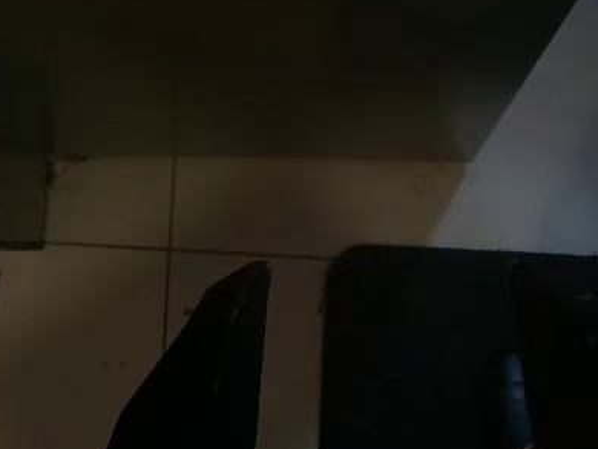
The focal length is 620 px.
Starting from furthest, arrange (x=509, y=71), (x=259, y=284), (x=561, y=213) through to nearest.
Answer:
(x=561, y=213)
(x=509, y=71)
(x=259, y=284)

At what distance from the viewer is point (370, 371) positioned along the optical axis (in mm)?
642

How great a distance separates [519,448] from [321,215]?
31.2 centimetres

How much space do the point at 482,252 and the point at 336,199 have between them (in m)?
0.164

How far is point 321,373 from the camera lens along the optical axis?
65.4 centimetres

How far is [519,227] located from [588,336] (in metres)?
0.574

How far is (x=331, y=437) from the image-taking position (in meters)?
0.648

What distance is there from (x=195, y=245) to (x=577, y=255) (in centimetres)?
40.9

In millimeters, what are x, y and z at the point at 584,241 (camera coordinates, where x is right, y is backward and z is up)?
(295, -605, -17)

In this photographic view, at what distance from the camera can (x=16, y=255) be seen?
2.405 ft

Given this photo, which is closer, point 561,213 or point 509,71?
point 509,71

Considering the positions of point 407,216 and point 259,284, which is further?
point 407,216

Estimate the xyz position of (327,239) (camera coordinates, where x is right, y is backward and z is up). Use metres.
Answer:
(0.032, -0.659, -0.016)

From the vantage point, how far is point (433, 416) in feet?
2.050

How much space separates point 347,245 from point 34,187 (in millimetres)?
351

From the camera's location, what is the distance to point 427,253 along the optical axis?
634 mm

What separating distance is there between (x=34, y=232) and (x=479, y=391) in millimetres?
515

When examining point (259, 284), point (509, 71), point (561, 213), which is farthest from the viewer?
point (561, 213)

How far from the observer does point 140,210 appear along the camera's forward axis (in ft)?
2.308

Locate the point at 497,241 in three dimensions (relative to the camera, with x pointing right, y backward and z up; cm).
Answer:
(20.8, -62.2, -1.7)

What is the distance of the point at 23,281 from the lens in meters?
0.732

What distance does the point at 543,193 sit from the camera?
61.4cm
